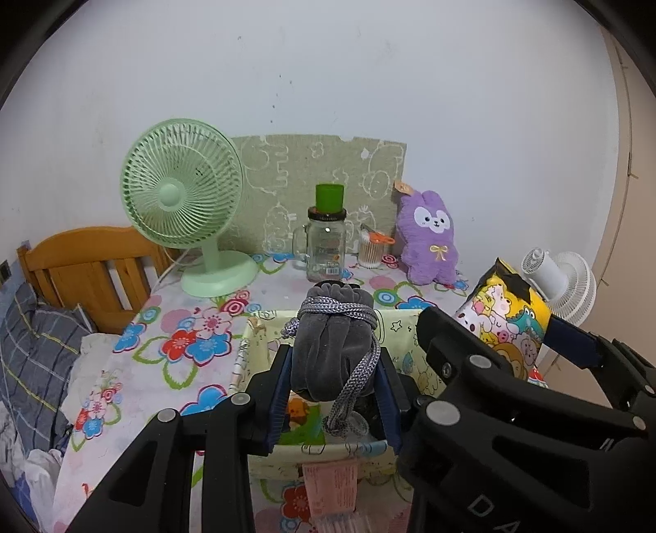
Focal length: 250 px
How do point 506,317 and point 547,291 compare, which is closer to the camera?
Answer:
Point 506,317
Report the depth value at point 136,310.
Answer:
About 24.8 inches
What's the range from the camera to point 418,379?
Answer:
About 10.2 inches
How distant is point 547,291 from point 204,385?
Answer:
About 33.6 inches
